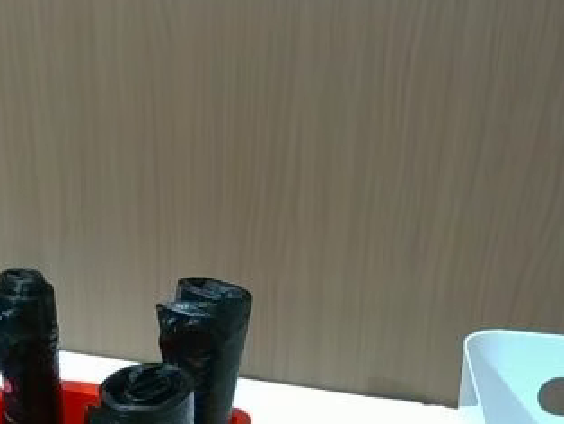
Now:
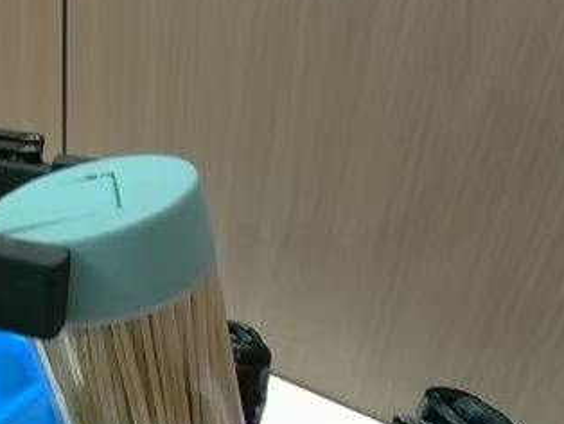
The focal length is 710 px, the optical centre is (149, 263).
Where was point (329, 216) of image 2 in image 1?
[96, 195]
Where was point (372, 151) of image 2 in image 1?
[117, 131]
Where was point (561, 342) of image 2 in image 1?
[294, 253]
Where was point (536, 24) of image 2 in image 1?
[210, 6]
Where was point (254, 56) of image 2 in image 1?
[4, 71]
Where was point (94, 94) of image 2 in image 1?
out of view
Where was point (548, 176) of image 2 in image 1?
[249, 122]
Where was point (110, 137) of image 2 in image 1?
out of view
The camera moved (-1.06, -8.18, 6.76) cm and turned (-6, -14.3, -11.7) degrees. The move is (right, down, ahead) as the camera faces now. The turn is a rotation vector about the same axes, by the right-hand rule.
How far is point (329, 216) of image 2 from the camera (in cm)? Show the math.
Match in image 1: (96, 195)
Lens distortion: small
With the camera's turn undone = (96, 195) rotated by (6, 14.3, 11.7) degrees = (297, 126)
Parallax in y = 126 - 216 = -90 px
Pixels from centre = 126 - 263 = -137 px
Depth = (focal length × move down - pixels from centre × move ahead) / parallax = (710 × (-8.18) - (-137) × 6.76) / (-90) = (-5807.8 - (-926.12)) / (-90) = -4881.68 / (-90) = 54.2 cm
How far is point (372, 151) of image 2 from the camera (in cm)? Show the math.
Match in image 1: (117, 131)
Lens distortion: small
With the camera's turn undone = (117, 131) rotated by (6, 14.3, 11.7) degrees = (334, 63)
Parallax in y = 63 - 151 = -88 px
Pixels from centre = 63 - 263 = -200 px
Depth = (focal length × move down - pixels from centre × move ahead) / parallax = (710 × (-8.18) - (-200) × 6.76) / (-88) = (-5807.8 - (-1352)) / (-88) = -4455.8 / (-88) = 50.6 cm
